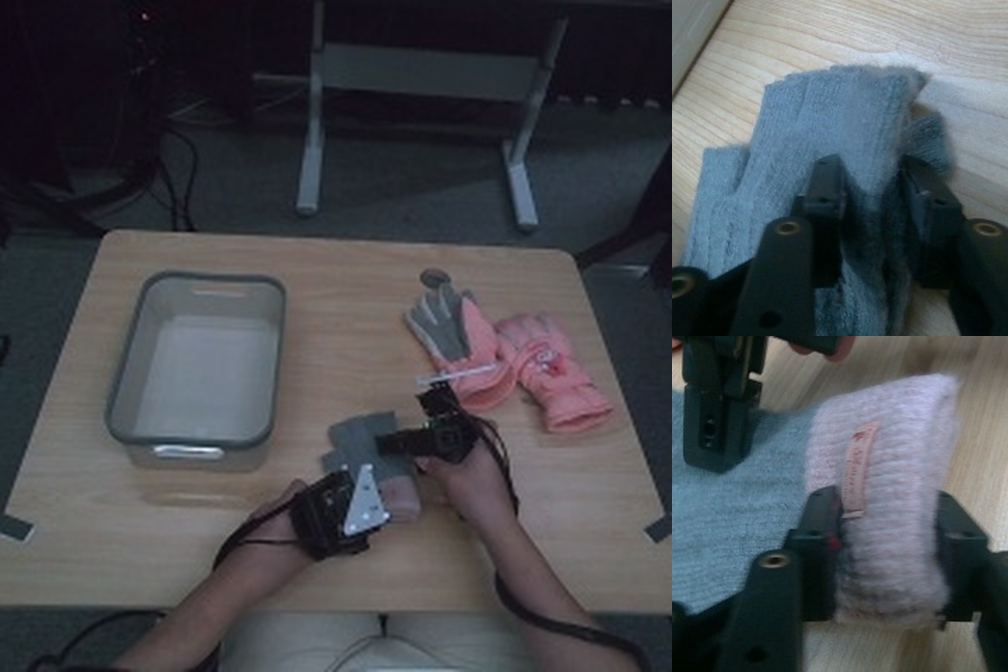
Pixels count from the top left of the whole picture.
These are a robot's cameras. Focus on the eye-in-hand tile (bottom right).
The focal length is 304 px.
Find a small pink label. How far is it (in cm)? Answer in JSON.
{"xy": [859, 465], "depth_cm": 9.5}
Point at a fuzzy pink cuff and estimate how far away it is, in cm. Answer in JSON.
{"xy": [889, 476], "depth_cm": 9.0}
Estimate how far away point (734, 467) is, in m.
0.130
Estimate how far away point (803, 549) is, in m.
0.072
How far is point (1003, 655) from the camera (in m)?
0.061
